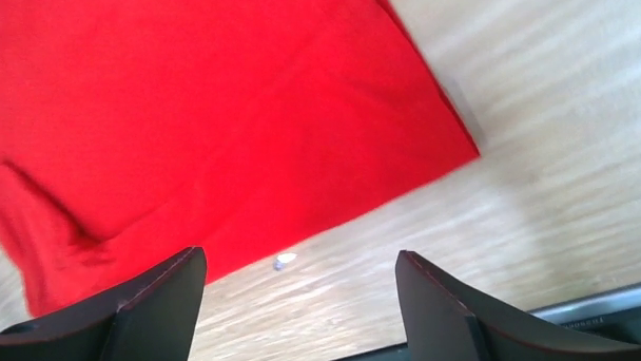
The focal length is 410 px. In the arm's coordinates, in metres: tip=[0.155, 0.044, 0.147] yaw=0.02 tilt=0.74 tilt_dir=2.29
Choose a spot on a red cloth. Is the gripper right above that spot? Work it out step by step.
Red cloth: at (230, 103)
Going straight down, the gripper lands at: (413, 171)
Error right in the picture ~ -0.144 m
Error up in the picture ~ 0.035 m
Picture right, in the arm's axes = (cos(yaw), sin(yaw)) = (cos(0.02), sin(0.02)) = (1.000, 0.020)
Picture up, in the arm's axes = (-sin(yaw), cos(yaw)) = (-0.020, 1.000)
Move = error right * picture right + error up * picture up = -0.144 * (1.000, 0.020) + 0.035 * (-0.020, 1.000) = (-0.145, 0.032) m
Goal = tip + move = (0.155, 0.044) + (-0.145, 0.032) = (0.010, 0.076) m
Distance to move = sqrt((-0.145)**2 + 0.032**2) = 0.148 m
Lined up (within 0.02 m)? 0.148 >= 0.02, so no
